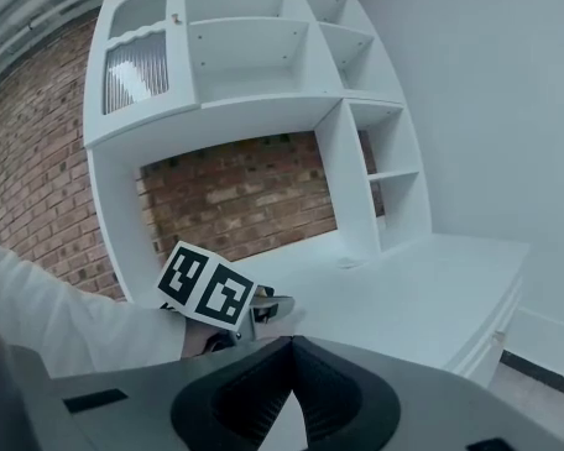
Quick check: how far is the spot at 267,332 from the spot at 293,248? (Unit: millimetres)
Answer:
About 405 millimetres.
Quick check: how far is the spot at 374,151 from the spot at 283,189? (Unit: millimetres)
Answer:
About 450 millimetres.
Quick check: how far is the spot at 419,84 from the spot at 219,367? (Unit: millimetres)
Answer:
About 867 millimetres.
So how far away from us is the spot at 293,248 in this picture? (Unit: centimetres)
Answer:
Roughly 70.9 centimetres.
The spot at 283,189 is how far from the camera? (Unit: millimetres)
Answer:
Maybe 765 millimetres.
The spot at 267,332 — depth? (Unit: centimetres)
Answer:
The spot at 267,332 sits about 32.8 centimetres away.
